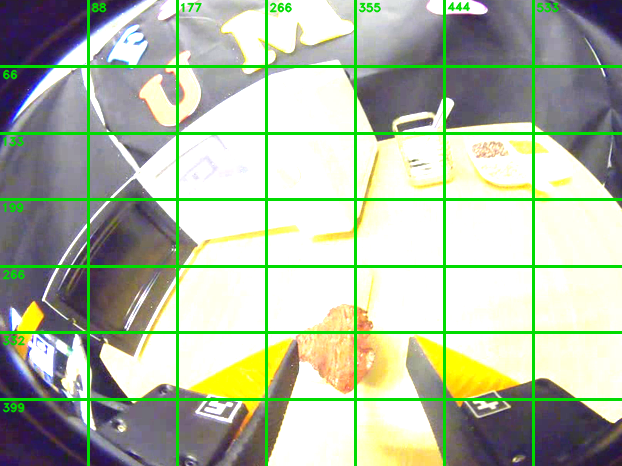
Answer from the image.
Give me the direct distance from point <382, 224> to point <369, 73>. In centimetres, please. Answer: 50.4 cm.
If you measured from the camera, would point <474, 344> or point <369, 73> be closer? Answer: Point <474, 344>.
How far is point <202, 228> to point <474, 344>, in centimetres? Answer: 53.1 cm.
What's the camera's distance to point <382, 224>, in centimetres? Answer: 34.8 cm.
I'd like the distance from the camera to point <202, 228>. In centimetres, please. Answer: 50.6 cm.
